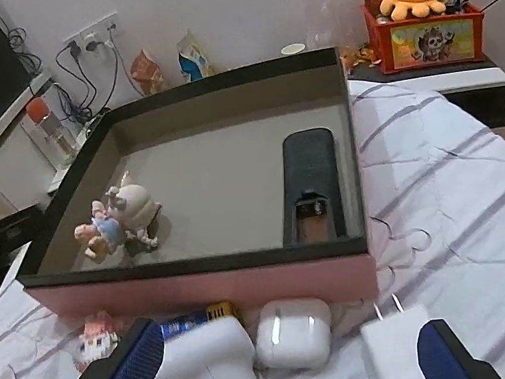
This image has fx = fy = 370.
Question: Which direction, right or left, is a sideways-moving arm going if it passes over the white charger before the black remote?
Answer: left

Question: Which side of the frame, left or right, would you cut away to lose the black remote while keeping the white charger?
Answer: left

